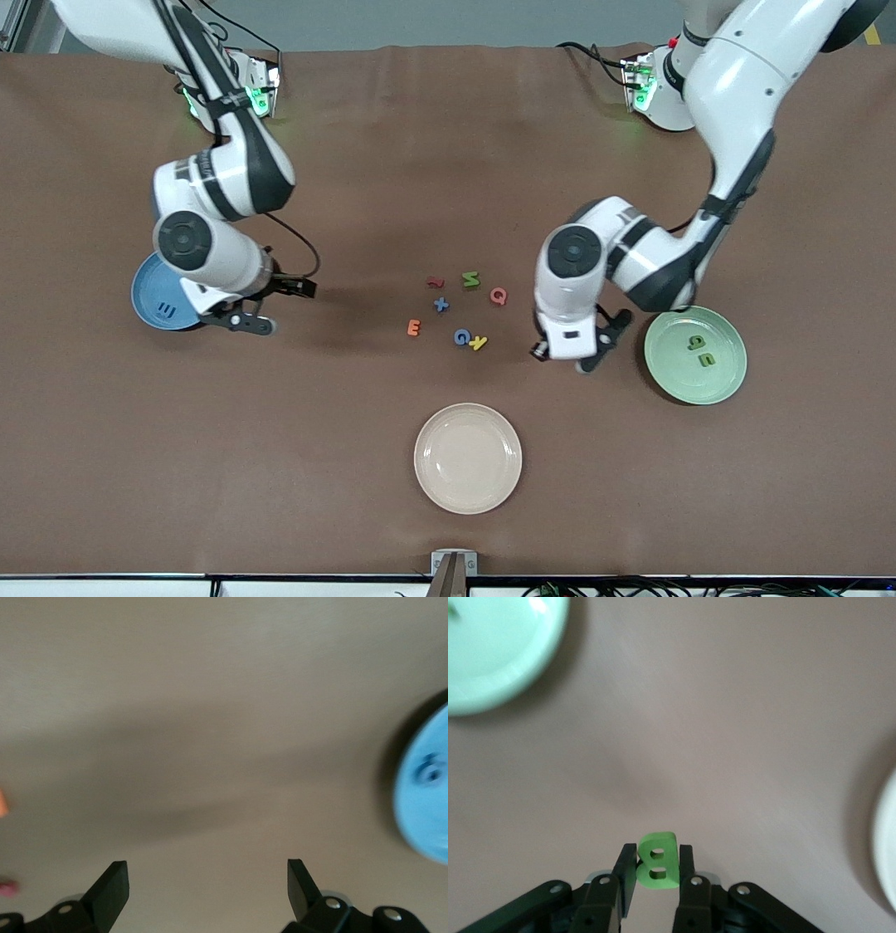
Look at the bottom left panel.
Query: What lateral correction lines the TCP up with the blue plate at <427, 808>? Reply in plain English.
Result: In the left-right direction, the blue plate at <427, 808> is displaced from the claw by 224 mm to the right.
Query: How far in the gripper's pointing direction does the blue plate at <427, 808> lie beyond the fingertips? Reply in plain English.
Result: Moving straight along its axis, the tool tip reaches the level of the blue plate at <427, 808> after 117 mm.
